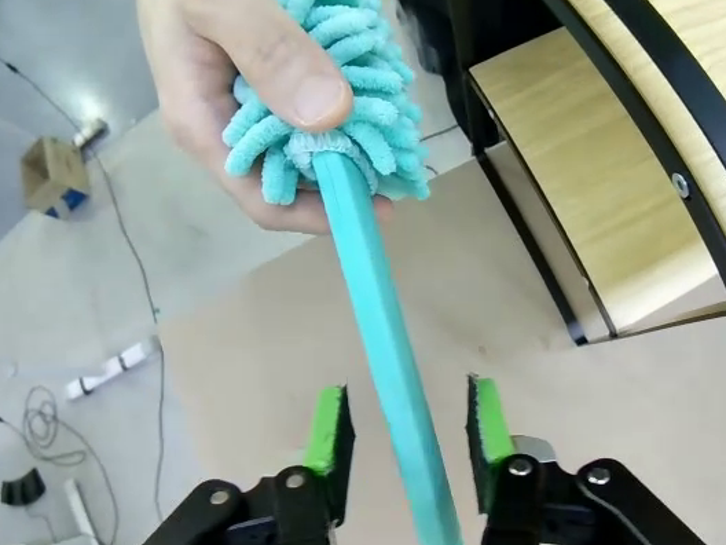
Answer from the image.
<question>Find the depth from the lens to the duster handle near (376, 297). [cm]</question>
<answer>Depth: 14.4 cm.</answer>
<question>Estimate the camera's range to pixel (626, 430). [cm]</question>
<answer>39.3 cm.</answer>
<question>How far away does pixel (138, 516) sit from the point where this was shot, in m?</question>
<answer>Estimated at 1.492 m.</answer>
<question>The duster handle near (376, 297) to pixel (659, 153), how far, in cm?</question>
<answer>They're about 9.3 cm apart.</answer>
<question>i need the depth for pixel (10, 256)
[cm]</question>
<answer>188.6 cm or so.</answer>
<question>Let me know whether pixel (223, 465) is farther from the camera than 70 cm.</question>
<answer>no</answer>
